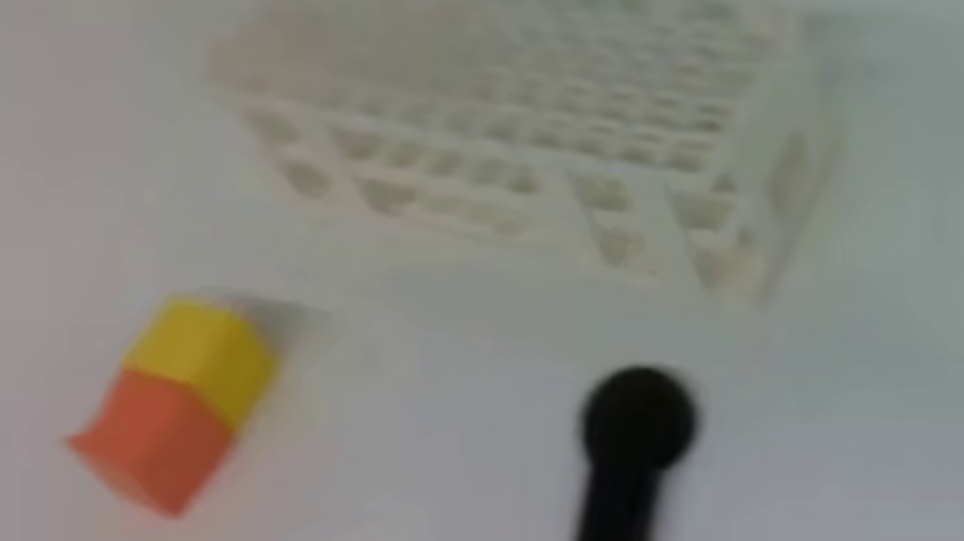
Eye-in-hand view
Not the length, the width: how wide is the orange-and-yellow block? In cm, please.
4.9

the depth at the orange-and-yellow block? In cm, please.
51.0

